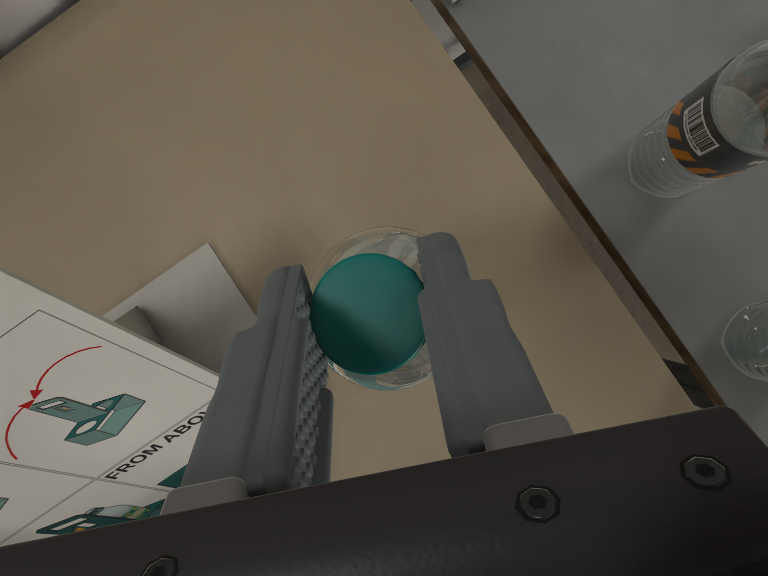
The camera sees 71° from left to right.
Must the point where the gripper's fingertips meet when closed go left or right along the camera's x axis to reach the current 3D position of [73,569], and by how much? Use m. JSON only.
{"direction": "left", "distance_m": 0.033}

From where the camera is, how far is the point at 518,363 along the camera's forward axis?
92 millimetres

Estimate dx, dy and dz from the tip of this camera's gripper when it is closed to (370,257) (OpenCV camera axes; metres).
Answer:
(0.000, -0.009, -0.014)

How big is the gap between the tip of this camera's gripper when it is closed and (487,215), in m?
0.318

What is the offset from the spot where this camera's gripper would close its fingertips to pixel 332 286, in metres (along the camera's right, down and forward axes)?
(-0.009, -0.002, -0.014)

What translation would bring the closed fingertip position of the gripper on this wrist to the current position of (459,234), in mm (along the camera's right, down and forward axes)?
(67, -46, 300)

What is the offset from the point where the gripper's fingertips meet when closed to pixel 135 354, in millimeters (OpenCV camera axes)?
(-124, 33, 123)

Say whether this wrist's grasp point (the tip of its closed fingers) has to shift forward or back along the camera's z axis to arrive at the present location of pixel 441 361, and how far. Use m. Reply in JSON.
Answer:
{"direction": "back", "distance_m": 0.055}

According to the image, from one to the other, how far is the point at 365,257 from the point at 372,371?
2.9 centimetres

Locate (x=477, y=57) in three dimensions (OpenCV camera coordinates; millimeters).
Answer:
(80, -197, 462)

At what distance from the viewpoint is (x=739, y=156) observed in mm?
311

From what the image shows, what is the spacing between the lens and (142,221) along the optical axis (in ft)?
1.560

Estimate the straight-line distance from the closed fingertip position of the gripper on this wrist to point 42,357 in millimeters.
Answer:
184

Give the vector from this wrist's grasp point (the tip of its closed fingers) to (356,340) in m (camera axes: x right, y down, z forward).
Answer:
(-0.003, 0.012, -0.014)

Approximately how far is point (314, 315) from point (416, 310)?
0.087 feet

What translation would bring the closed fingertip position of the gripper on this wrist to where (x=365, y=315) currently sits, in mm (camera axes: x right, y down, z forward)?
(-1, 6, -15)

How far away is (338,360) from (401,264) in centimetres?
3.0

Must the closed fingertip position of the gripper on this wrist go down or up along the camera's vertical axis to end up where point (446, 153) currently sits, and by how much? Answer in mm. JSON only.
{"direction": "up", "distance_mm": 115}

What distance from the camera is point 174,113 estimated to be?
0.475m

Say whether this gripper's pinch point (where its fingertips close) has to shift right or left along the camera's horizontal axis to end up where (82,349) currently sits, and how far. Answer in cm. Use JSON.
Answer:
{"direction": "left", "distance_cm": 14.0}
